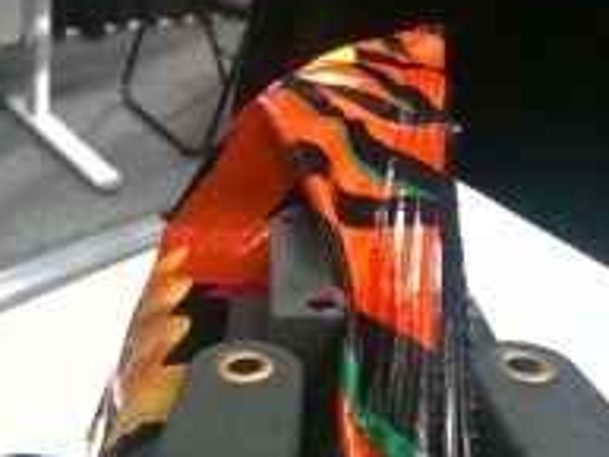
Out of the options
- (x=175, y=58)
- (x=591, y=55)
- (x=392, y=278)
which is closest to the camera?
(x=392, y=278)

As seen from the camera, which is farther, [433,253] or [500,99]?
[500,99]

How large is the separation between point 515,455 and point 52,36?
2.516m

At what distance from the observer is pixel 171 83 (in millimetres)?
2238

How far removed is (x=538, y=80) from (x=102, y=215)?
1.004 metres

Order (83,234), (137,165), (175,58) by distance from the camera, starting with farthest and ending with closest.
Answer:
1. (175,58)
2. (137,165)
3. (83,234)

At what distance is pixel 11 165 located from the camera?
5.563ft

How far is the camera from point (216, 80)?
232.6cm

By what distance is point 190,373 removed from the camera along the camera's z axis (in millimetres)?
72

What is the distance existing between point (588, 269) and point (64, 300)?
46.8cm

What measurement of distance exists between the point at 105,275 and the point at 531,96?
1.144m

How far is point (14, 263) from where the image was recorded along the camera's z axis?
4.663 ft

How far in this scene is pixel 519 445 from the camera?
0.064m

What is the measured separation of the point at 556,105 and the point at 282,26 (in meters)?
0.627

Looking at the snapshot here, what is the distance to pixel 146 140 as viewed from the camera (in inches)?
75.50

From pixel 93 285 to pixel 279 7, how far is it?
3.924ft

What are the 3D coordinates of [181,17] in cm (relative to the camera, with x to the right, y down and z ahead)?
(-48.9, -83.3, 269.6)

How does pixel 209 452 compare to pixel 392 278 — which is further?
pixel 392 278

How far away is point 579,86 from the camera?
1346 mm

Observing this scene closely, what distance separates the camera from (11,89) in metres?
1.982

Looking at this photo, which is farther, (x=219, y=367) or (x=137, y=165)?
(x=137, y=165)

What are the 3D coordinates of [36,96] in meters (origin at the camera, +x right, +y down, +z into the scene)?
(-0.708, -0.349, 1.782)

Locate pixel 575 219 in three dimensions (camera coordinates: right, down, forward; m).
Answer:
(0.557, -0.019, 1.431)
